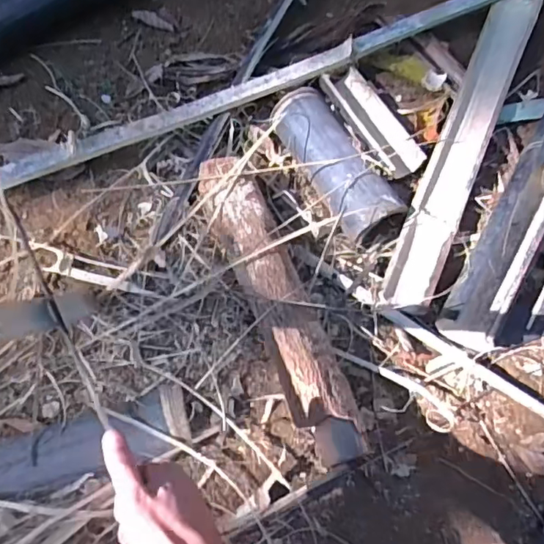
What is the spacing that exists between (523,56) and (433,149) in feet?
0.772

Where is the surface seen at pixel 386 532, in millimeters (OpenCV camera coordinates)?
(134, 304, 633)

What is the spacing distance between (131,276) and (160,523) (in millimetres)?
373

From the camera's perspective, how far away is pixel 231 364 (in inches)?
27.39

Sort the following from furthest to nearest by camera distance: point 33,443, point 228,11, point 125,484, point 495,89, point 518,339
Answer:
1. point 228,11
2. point 495,89
3. point 518,339
4. point 33,443
5. point 125,484

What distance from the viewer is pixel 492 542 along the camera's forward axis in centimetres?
63.4

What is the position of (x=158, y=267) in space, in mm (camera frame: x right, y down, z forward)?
(-154, -5, 738)

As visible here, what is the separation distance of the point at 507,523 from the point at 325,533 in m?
0.217

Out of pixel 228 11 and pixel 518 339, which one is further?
pixel 228 11

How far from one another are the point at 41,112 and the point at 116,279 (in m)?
0.345

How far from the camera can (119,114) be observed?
0.875 metres

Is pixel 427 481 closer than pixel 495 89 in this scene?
Yes

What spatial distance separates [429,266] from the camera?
74.4 centimetres

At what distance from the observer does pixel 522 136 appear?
841mm

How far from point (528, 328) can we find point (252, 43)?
619 millimetres

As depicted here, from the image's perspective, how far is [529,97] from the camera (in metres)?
0.851

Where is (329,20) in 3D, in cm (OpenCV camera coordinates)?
(9.7, -42.2, 91.8)

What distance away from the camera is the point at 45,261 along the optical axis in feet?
2.491

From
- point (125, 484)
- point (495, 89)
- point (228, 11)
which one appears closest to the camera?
point (125, 484)

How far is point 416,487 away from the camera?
65.9 cm

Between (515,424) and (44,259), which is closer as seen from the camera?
(515,424)

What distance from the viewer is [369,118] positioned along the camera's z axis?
82.7 cm

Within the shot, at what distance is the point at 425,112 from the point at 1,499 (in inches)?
30.93
